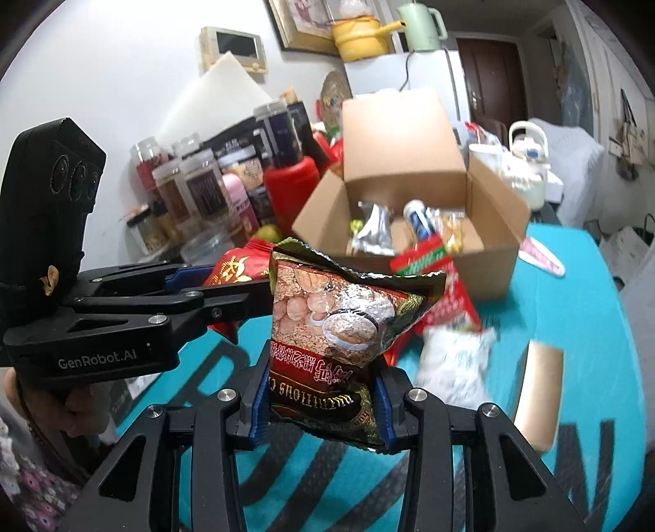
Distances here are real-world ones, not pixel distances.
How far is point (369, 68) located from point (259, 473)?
49.71 inches

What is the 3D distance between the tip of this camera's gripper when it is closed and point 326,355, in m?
0.05

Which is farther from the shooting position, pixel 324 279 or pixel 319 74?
pixel 319 74

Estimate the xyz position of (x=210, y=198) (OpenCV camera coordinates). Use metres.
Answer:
(-0.174, -0.126, 0.352)

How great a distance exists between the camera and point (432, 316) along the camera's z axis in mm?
225

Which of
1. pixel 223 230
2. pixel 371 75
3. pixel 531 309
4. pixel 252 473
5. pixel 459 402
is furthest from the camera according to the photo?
pixel 371 75

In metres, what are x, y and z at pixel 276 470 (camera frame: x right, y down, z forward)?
(-0.041, 0.173, 0.178)

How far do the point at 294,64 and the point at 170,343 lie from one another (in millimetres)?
1018

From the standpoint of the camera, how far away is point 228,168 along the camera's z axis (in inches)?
18.19

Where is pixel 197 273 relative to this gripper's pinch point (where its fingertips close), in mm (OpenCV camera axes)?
(-78, -40, 13)

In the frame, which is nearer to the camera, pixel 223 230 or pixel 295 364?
pixel 295 364

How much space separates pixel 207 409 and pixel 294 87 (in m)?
0.98

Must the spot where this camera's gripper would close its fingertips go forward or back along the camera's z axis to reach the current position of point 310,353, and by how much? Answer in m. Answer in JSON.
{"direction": "back", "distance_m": 0.047}

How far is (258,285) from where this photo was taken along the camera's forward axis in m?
0.12

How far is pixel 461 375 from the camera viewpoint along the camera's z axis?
165 millimetres

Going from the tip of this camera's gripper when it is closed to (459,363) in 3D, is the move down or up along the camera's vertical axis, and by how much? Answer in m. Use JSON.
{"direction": "down", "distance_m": 0.030}

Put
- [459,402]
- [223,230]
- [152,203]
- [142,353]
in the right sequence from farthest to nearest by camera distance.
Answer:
1. [152,203]
2. [223,230]
3. [459,402]
4. [142,353]

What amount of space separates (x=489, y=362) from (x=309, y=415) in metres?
0.22

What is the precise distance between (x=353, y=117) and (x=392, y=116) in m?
0.09

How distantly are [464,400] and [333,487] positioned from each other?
0.419 ft

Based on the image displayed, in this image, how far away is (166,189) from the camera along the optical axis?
337 mm

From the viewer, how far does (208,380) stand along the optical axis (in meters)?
0.28

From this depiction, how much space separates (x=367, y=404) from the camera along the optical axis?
87 millimetres

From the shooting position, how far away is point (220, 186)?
1.171 feet

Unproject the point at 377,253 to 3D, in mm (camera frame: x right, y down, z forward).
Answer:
(84, -40, 374)

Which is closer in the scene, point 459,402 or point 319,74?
point 459,402

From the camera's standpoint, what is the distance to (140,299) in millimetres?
83
